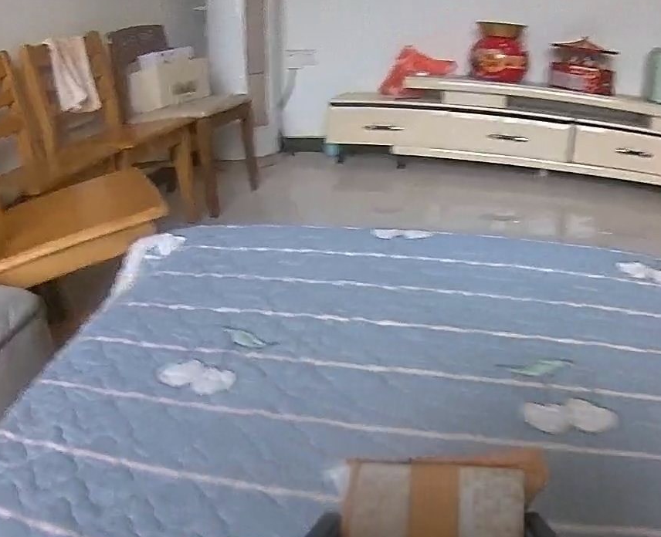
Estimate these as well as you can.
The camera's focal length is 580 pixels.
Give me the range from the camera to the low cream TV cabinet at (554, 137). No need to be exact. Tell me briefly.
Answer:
The camera is 2.4m from the low cream TV cabinet at (554, 137).
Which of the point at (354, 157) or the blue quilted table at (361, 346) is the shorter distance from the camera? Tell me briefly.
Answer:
The blue quilted table at (361, 346), by the look of it.
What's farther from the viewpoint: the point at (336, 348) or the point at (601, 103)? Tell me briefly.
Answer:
It's the point at (601, 103).
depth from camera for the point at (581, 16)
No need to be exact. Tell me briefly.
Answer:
Around 2.3m.
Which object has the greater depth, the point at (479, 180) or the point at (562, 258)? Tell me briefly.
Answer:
The point at (479, 180) is further.
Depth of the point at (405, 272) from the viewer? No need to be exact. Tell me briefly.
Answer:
The camera is 0.5m from the point at (405, 272).
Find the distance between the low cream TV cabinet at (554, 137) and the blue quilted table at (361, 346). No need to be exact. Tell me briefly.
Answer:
Close to 2.2m.
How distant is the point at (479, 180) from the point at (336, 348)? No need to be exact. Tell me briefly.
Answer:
Straight line: 2.2m.
